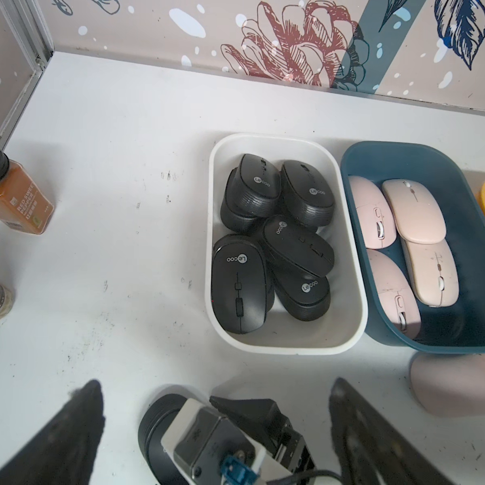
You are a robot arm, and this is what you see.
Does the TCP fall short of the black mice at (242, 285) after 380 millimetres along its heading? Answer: No
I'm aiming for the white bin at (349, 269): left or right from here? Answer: Right
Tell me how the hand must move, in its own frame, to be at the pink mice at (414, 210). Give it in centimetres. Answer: 25.8 centimetres to the right, 4.2 centimetres down, 26.6 centimetres forward
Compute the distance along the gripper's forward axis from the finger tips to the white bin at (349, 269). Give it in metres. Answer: 0.185 metres
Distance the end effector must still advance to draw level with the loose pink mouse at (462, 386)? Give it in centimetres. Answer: 12.0 centimetres
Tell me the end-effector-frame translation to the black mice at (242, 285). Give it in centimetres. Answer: 2.8 centimetres to the right, 7.5 centimetres down, 16.0 centimetres forward
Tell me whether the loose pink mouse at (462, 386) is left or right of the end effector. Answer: Right
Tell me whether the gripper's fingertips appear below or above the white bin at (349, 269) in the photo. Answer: Below
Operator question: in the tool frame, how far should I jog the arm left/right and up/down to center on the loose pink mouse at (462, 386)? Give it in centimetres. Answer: 25.2 centimetres to the right, 16.4 centimetres down
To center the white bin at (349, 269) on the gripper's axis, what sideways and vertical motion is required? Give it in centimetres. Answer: 14.5 centimetres to the right, 7.3 centimetres down
